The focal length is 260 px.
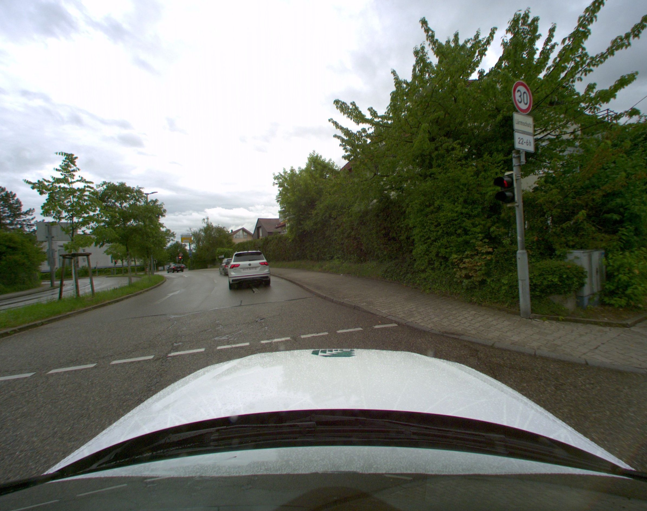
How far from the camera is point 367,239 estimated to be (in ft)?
38.0

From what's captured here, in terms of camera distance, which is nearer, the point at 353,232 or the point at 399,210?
the point at 399,210

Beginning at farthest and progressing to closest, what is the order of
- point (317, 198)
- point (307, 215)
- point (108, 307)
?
1. point (307, 215)
2. point (317, 198)
3. point (108, 307)

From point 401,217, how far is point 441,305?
3744mm

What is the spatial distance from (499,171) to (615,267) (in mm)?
2939

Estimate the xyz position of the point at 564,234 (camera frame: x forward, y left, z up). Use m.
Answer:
(5.62, -5.28, 0.45)

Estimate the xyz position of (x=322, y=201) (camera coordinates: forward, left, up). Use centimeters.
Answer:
(1891, 8, 384)

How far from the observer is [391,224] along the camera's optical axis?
937 cm

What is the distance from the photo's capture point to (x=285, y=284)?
40.3 ft

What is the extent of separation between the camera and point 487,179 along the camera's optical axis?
257 inches

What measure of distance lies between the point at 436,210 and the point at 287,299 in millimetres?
5047

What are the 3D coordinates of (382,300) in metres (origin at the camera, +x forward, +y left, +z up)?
(6.85, -1.55, -1.17)

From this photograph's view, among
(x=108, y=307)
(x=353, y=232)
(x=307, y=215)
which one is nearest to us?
(x=108, y=307)

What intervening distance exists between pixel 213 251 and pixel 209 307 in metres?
49.7

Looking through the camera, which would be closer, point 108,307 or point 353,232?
point 108,307

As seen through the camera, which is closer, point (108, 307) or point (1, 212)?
point (108, 307)

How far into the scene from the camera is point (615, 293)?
5.20m

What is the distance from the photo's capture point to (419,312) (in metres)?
5.78

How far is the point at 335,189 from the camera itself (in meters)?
9.70

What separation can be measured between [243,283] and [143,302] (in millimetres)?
3473

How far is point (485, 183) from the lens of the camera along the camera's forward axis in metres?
6.47

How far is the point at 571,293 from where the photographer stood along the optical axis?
486cm

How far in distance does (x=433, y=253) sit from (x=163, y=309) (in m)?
7.93
